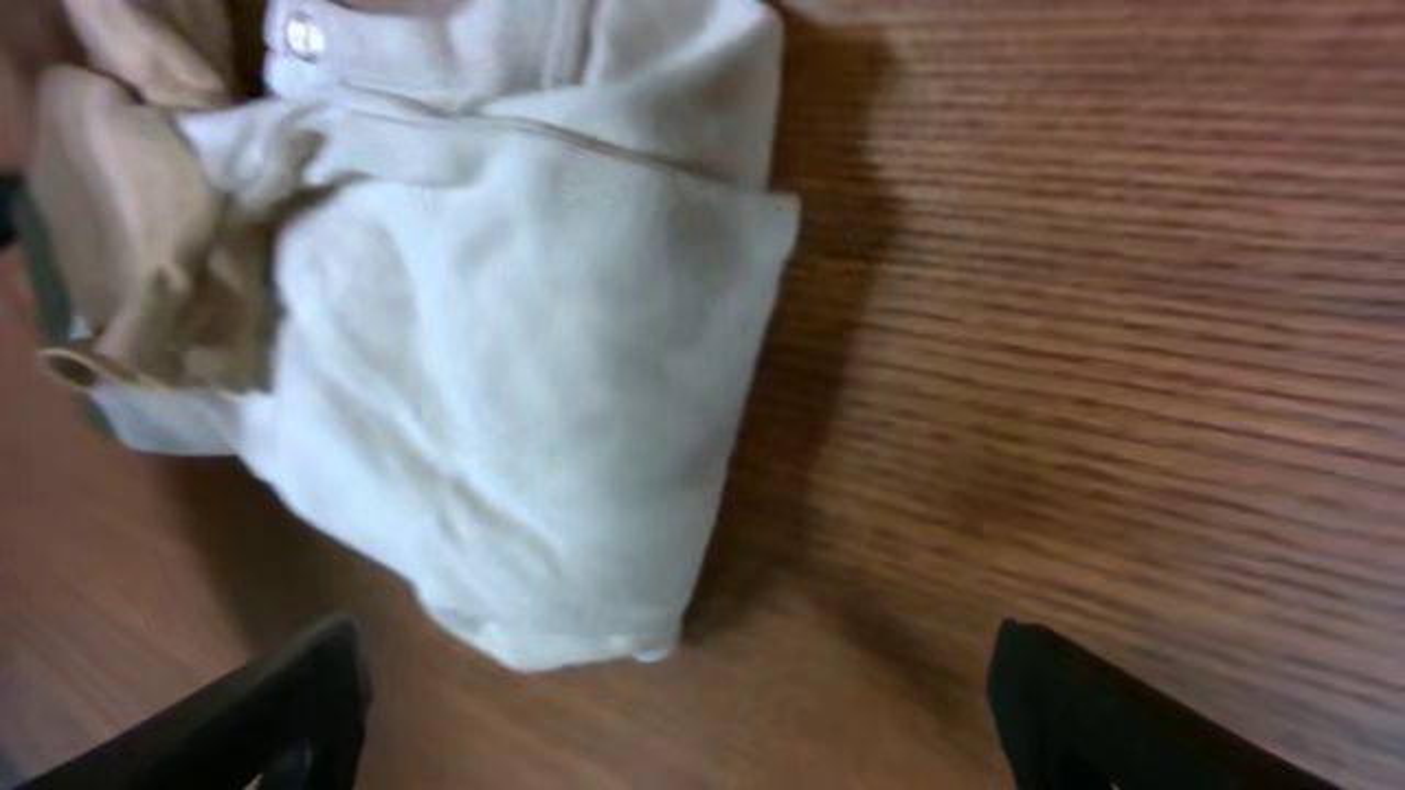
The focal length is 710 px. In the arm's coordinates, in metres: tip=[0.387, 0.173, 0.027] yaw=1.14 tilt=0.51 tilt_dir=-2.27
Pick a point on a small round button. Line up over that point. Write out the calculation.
Small round button: at (304, 36)
Going straight down, the gripper lands at: (799, 531)
Gap right in the image ~ -0.090 m
Gap up in the image ~ 0.085 m
Image right, in the arm's axes = (cos(yaw), sin(yaw)) = (cos(1.14), sin(1.14)) = (0.418, 0.909)
Image up, in the arm's axes = (-sin(yaw), cos(yaw)) = (-0.909, 0.418)
Move = gap right * image right + gap up * image up = -0.090 * (0.418, 0.909) + 0.085 * (-0.909, 0.418) = (-0.115, -0.046) m
New position = tip + move = (0.387, 0.173) + (-0.115, -0.046) = (0.272, 0.127) m
Distance to move = sqrt((-0.115)**2 + (-0.046)**2) = 0.124 m
Already lined up (within 0.02 m)? 0.124 >= 0.02, so no
